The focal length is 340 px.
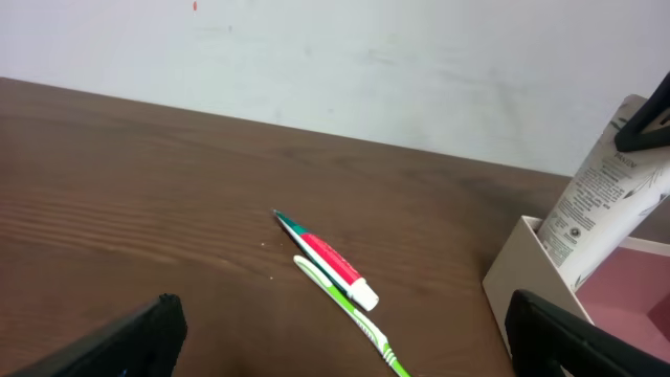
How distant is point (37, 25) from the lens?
1.744ft

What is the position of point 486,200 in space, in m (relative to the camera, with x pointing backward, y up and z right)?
(-0.524, -0.017, 0.230)

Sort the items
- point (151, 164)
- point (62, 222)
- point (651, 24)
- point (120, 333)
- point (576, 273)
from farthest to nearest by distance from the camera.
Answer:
point (651, 24), point (151, 164), point (62, 222), point (576, 273), point (120, 333)

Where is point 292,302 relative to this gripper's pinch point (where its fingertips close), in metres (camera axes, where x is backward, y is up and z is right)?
(-0.202, -0.065, -0.038)

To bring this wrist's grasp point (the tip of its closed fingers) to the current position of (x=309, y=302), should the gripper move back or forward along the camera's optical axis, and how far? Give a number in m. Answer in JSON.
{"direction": "forward", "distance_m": 0.205}

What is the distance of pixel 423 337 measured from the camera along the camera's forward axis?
0.960ft

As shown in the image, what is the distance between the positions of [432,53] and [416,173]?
0.196 meters

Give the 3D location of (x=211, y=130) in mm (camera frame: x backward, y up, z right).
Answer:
(-549, 95, -203)

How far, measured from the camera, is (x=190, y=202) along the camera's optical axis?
0.385m

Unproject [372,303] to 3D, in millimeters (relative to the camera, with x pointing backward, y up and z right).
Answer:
(-301, -101, 31)

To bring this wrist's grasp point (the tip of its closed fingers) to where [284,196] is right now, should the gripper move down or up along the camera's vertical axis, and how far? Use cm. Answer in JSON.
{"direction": "up", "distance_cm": 2.5}

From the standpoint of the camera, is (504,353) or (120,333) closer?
(120,333)

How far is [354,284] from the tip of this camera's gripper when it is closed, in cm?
21.6

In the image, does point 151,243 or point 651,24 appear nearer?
point 151,243

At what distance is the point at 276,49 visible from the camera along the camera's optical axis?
54.9 centimetres

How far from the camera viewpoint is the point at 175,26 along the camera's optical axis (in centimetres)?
53.1

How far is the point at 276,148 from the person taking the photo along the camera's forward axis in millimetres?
539

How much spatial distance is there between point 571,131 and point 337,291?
1.871ft

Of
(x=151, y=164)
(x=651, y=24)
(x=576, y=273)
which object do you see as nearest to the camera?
(x=576, y=273)

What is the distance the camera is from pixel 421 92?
1.920 feet

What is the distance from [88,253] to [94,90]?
0.416 m

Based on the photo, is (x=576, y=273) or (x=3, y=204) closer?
(x=576, y=273)

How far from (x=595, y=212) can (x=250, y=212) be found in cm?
32.7

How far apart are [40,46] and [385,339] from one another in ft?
2.255

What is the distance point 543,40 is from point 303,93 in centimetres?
40.0

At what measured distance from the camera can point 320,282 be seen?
313mm

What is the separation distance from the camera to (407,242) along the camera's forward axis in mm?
401
